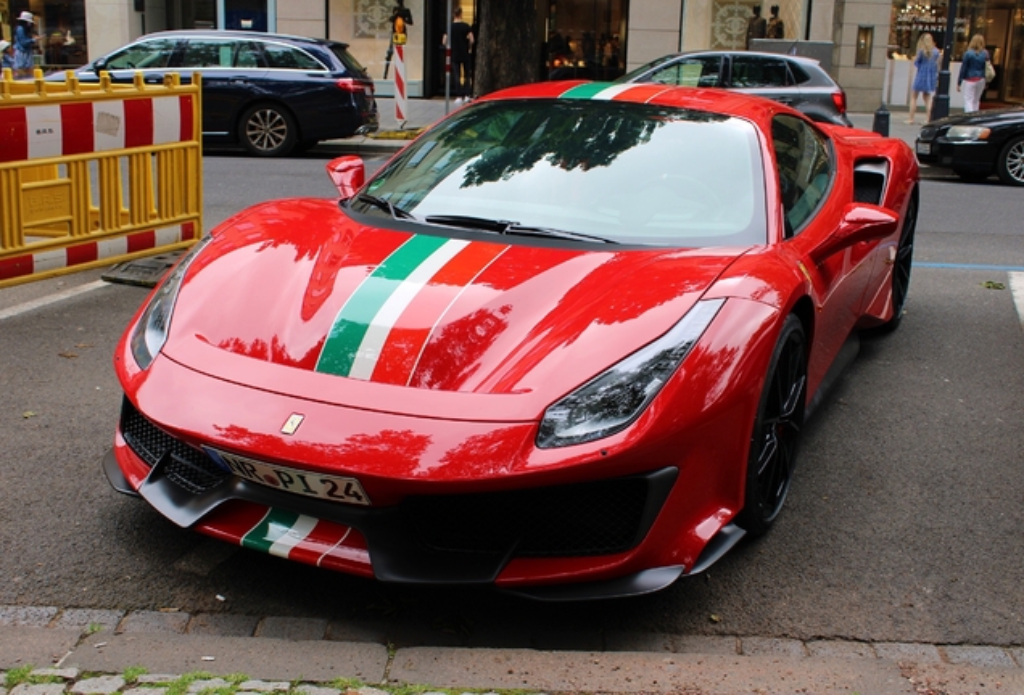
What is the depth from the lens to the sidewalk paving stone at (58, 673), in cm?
264.6
